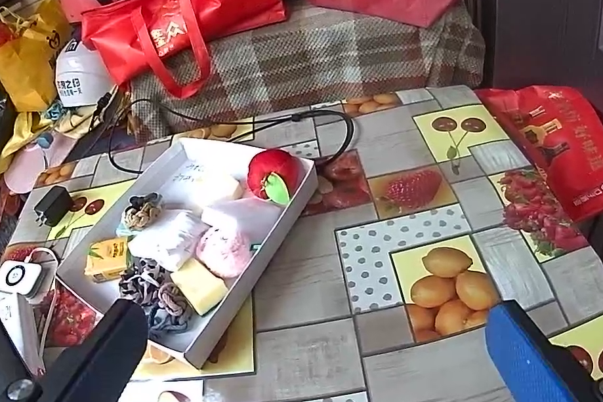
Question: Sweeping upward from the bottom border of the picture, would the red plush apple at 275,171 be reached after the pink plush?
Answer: Yes.

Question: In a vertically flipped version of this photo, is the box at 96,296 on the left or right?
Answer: Left.

